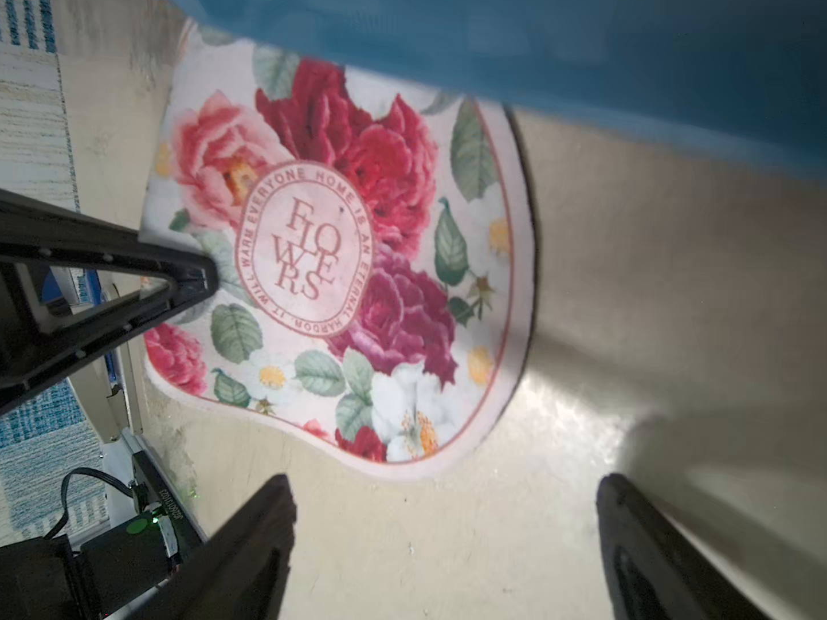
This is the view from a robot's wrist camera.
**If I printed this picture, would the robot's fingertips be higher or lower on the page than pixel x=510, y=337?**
Lower

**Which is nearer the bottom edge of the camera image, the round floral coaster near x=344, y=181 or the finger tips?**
The finger tips

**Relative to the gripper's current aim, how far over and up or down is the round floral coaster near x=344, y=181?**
Left by 1.5 inches and up by 2.2 inches

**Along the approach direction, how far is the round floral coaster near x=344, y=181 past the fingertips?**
2.9 inches

